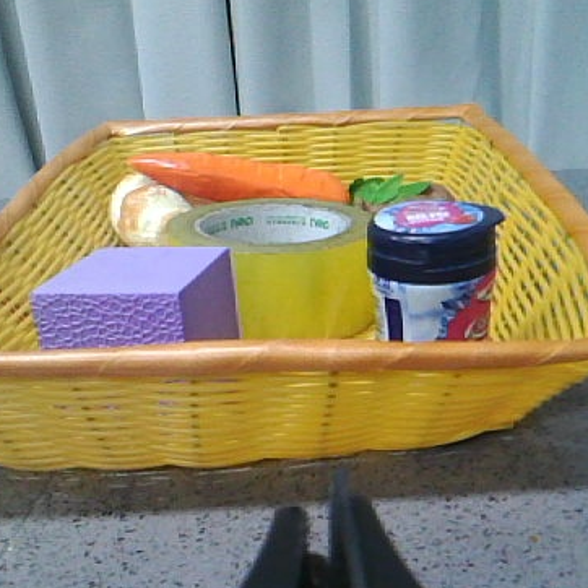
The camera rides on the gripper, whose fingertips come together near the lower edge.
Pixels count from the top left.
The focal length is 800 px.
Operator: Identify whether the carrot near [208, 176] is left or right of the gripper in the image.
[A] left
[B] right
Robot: A
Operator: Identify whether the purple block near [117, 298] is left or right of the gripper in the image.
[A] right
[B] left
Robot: B
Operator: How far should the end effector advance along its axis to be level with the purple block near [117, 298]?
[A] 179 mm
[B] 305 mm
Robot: A
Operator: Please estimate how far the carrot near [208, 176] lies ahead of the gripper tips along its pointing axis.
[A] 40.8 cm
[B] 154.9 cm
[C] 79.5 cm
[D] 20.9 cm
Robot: A
